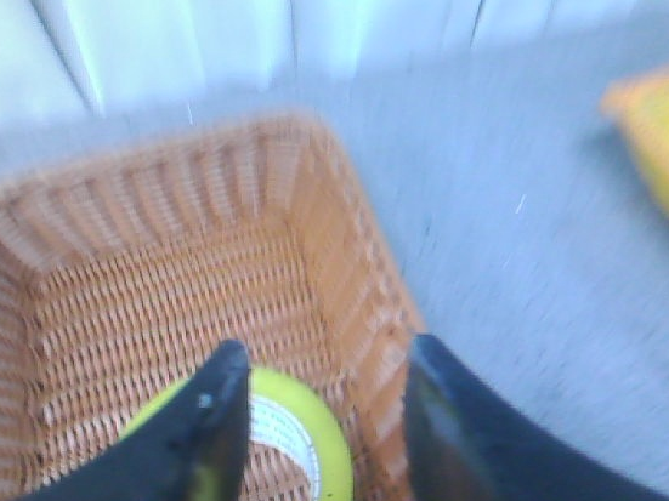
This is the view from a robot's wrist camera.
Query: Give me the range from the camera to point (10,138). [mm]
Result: 491 mm
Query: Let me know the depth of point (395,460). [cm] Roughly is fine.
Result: 30 cm
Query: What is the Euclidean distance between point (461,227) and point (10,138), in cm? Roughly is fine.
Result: 37 cm
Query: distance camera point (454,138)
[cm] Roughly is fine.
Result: 49 cm
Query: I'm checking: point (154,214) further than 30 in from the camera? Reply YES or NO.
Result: NO
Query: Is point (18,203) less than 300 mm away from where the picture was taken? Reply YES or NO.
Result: NO
